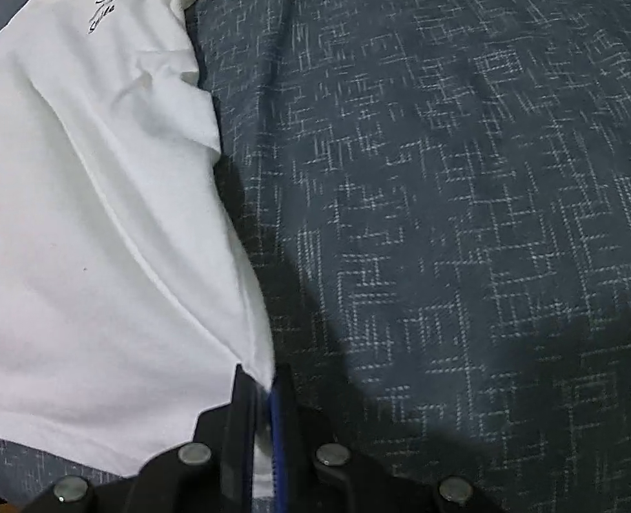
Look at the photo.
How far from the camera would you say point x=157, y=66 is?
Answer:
24.4 cm.
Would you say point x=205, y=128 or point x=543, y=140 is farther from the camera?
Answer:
Point x=205, y=128.
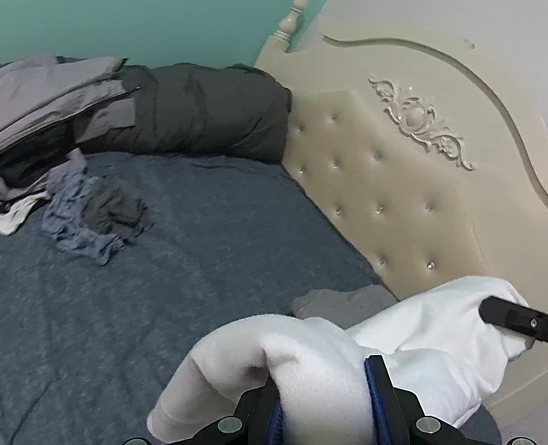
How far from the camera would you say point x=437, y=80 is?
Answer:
65.8 cm.
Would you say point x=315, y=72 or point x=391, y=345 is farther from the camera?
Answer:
Point x=315, y=72.
